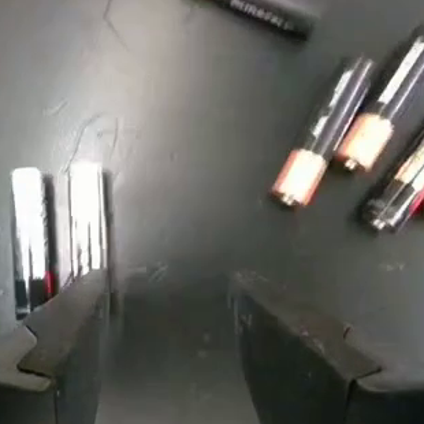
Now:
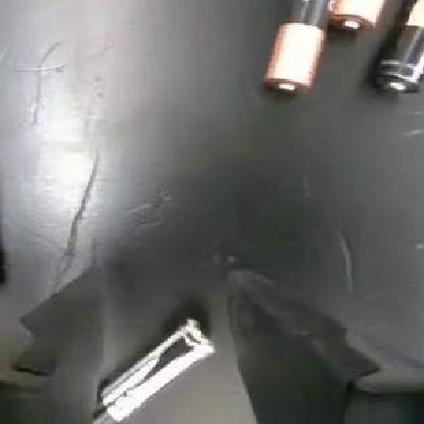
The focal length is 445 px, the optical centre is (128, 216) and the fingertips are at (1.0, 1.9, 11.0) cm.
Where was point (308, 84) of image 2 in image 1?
[304, 203]
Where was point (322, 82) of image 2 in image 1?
[316, 205]
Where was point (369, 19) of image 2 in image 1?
[364, 165]
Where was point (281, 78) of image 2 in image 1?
[283, 192]
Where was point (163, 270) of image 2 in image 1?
[155, 334]
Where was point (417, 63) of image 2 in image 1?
[398, 211]
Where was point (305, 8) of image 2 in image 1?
[315, 142]
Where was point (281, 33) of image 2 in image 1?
[292, 155]
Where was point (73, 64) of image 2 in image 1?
[112, 133]
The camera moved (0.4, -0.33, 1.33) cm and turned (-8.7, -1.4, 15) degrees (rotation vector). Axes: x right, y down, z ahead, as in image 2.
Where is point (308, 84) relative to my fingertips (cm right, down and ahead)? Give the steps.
Same point in image 1: (304, 203)
Lens distortion: small
Without the rotation = (304, 203) rotated by (8.7, 1.4, -15) degrees = (302, 86)
Disparity in x = 302 - 308 = -6 px, too small to triangulate
Estimated depth ≈ 10.2 cm
Right of the camera = (x - centre x) * depth / focal length = (308 - 128) * 10.2 / 445 = 4.1 cm
Down from the camera = (y - centre y) * depth / focal length = (84 - 216) * 10.2 / 445 = -3.0 cm
Offset = (right, down, depth) - fingertips = (4.1, -3.0, 10.2) - (1.0, 1.9, 11.0) = (3.1, -4.9, -0.8) cm
Is that point where the fingertips would close? no
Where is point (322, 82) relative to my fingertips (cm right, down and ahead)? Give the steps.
Same point in image 1: (316, 205)
Lens distortion: small
Without the rotation = (316, 205) rotated by (8.7, 1.4, -15) degrees = (315, 85)
Disparity in x = 315 - 322 = -7 px, too small to triangulate
Estimated depth ≈ 10.9 cm
Right of the camera = (x - centre x) * depth / focal length = (322 - 128) * 10.9 / 445 = 4.8 cm
Down from the camera = (y - centre y) * depth / focal length = (82 - 216) * 10.9 / 445 = -3.3 cm
Offset = (right, down, depth) - fingertips = (4.8, -3.3, 10.9) - (1.0, 1.9, 11.0) = (3.8, -5.2, -0.1) cm
Is that point where the fingertips would close? no
